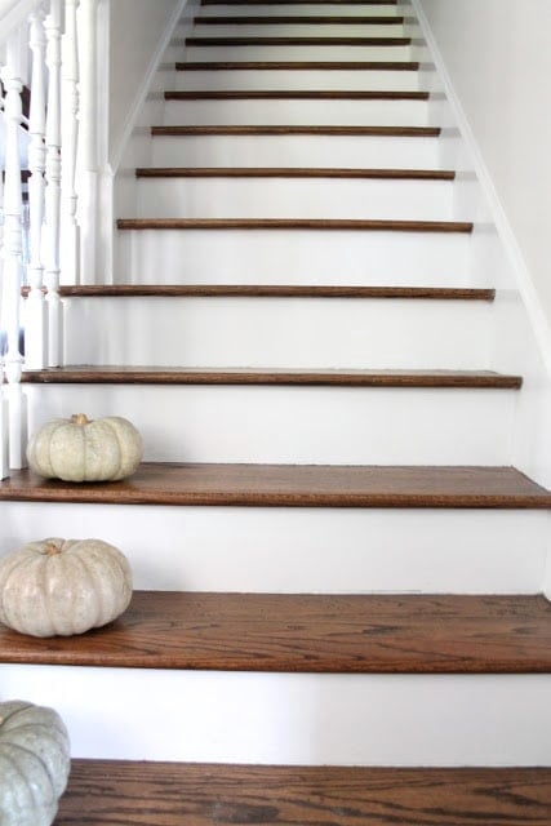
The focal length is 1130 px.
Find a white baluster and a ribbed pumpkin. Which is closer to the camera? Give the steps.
White baluster: pixel (35, 205), depth ≈ 235.5 cm
Ribbed pumpkin: pixel (85, 449), depth ≈ 210.4 cm
Depths: 210.4 < 235.5
Closer to the camera: ribbed pumpkin
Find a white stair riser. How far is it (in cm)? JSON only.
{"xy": [298, 423], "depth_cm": 230.0}
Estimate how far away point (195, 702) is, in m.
1.921
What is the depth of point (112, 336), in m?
2.513
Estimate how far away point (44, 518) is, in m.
2.099
